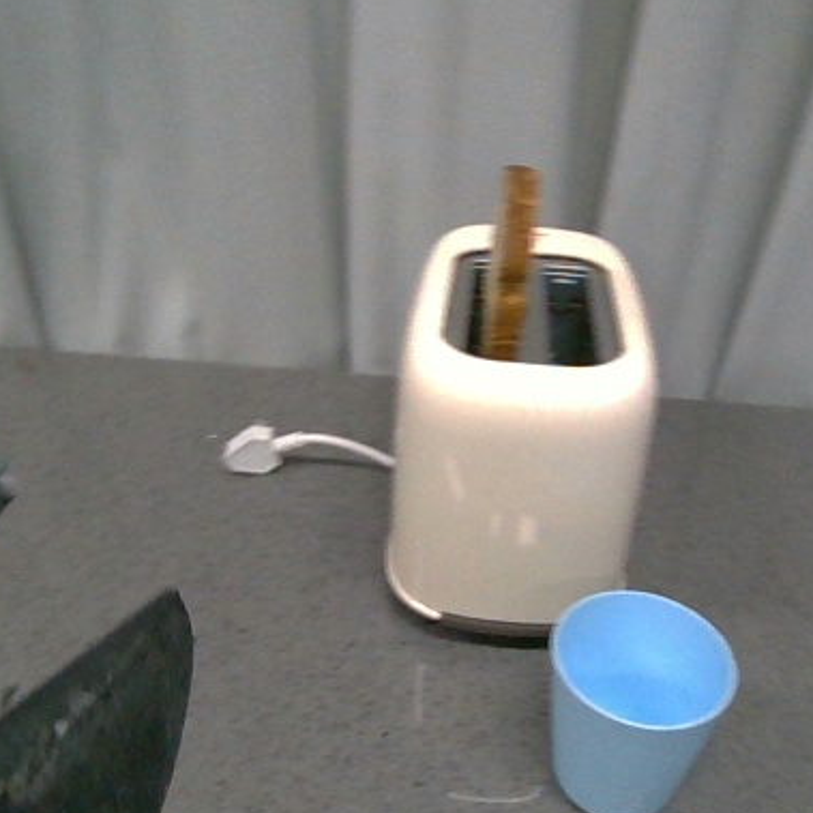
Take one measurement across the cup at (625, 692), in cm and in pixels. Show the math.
Real size ≈ 10.1 cm
Edges: (564, 793), (679, 605)
Size in the image = sqrt((679 - 564)^2 + (793 - 605)^2) = 220 px
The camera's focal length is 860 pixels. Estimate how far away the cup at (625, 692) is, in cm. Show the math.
Depth = focal length * real size / size in the image = 860 * 10.1 / 220 = 39.5 cm
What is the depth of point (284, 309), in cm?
71.3
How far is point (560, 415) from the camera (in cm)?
39.3
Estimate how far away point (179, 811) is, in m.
0.38
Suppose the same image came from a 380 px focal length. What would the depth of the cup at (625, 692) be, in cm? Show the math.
Depth = focal length * real size / size in the image = 380 * 10.1 / 220 = 17.4 cm
